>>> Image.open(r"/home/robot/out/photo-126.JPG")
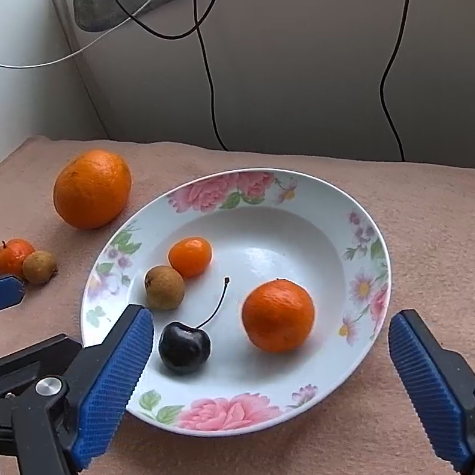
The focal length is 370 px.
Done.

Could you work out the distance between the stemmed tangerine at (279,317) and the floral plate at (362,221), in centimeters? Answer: 8
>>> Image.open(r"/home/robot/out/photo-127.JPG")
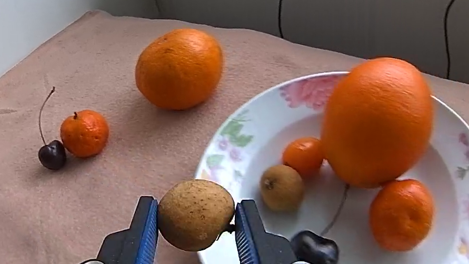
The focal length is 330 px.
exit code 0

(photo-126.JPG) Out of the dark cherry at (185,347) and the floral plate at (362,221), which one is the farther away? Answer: floral plate
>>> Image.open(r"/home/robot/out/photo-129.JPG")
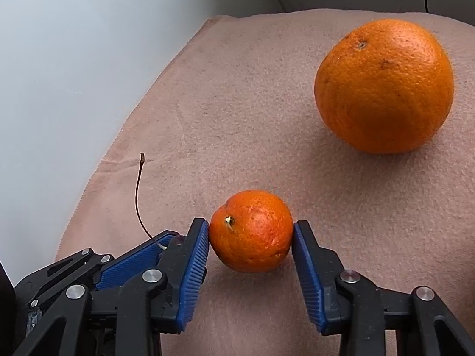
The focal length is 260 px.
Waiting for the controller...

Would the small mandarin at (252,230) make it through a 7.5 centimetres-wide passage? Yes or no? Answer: Yes.
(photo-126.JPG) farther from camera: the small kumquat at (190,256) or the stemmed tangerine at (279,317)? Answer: small kumquat
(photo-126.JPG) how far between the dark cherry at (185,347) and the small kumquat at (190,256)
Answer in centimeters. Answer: 7
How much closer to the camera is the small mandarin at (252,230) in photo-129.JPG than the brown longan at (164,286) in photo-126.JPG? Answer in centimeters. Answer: 10
